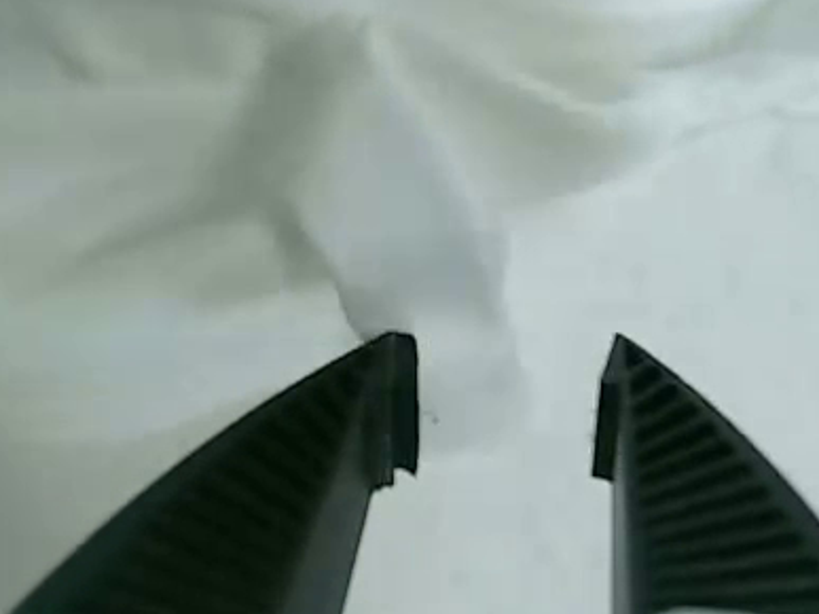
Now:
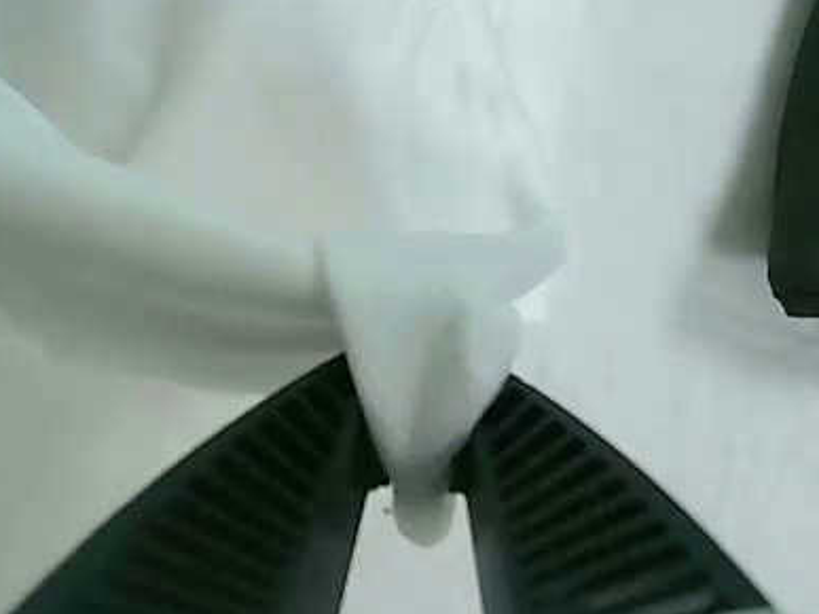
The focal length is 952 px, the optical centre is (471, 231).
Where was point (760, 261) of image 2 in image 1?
out of view
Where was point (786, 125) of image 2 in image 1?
out of view
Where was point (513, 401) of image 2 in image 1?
on the gripper
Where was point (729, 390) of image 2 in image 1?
out of view
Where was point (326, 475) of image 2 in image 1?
on the gripper
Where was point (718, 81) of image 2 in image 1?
out of view
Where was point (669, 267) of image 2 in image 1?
out of view
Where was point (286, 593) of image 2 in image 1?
on the gripper
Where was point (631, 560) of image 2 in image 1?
on the gripper
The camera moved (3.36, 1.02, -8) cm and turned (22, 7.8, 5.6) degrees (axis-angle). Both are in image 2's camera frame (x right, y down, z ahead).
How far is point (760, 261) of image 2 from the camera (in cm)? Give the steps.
Same point in image 1: out of view, so can't triangulate
Depth: about 22.6 cm
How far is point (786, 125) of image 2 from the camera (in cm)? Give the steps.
Same point in image 1: out of view, so can't triangulate
Depth: about 22.0 cm
